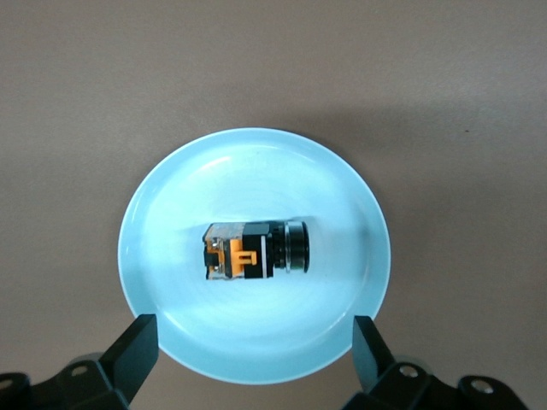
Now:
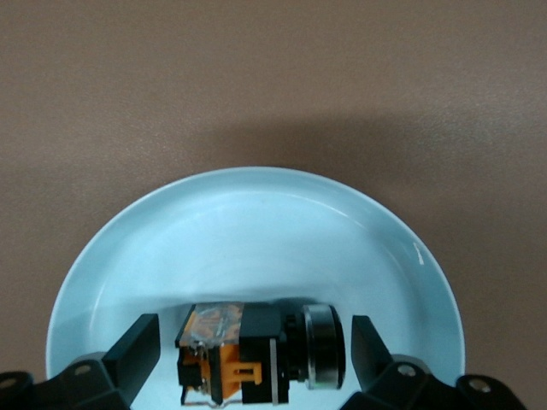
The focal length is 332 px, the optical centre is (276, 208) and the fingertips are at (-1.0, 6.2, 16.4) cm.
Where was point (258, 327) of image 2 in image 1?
[254, 230]
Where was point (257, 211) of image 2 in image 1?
[253, 159]
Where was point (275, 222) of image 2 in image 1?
[266, 167]
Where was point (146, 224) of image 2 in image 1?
[180, 168]
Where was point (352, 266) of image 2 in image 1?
[318, 197]
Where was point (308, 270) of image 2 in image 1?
[290, 200]
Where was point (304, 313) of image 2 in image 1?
[284, 225]
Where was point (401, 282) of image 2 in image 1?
[352, 210]
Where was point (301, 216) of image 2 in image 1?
[284, 163]
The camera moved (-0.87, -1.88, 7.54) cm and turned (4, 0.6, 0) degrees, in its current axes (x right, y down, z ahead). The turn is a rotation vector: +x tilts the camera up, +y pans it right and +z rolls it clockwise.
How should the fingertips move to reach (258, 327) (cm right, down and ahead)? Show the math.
In image 1: (254, 230)
Lens distortion: small
With the camera's turn undone = (254, 230) rotated by (-4, -0.6, 0) degrees = (250, 253)
Shift in y = 253 − 327 = -74 px
Pixels from centre = 253 − 208 = 45 px
Depth = (focal length × move down − pixels from centre × move ahead) / shift = (332 × (-1.88) − 45 × 7.54) / (-74) = (-624.16 − 339.3) / (-74) = -963.46 / (-74) = 13.0 cm
Right of the camera = (x − centre x) × depth / focal length = (258 − 276) × 13.0 / 332 = -0.7 cm
Down from the camera = (y − centre y) × depth / focal length = (327 − 208) × 13.0 / 332 = 4.7 cm
From the fingertips = (right, down, depth) − fingertips = (-0.7, 4.7, 13.0) − (-1.0, 6.2, 16.4) = (0.3, -1.5, -3.4) cm
Between the fingers? no
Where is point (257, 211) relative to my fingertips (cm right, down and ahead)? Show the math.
In image 1: (253, 159)
Lens distortion: small
With the camera's turn undone = (253, 159) rotated by (-4, -0.6, 0) degrees = (250, 182)
Shift in y = 182 − 211 = -29 px
Pixels from centre = 182 − 208 = -26 px
Depth = (focal length × move down − pixels from centre × move ahead) / shift = (332 × (-1.88) − (-26) × 7.54) / (-29) = (-624.16 − (-196.04)) / (-29) = -428.12 / (-29) = 14.8 cm
Right of the camera = (x − centre x) × depth / focal length = (257 − 276) × 14.8 / 332 = -0.8 cm
Down from the camera = (y − centre y) × depth / focal length = (211 − 208) × 14.8 / 332 = 0.1 cm
From the fingertips = (right, down, depth) − fingertips = (-0.8, 0.1, 14.8) − (-1.0, 6.2, 16.4) = (0.2, -6.1, -1.6) cm
Between the fingers? no
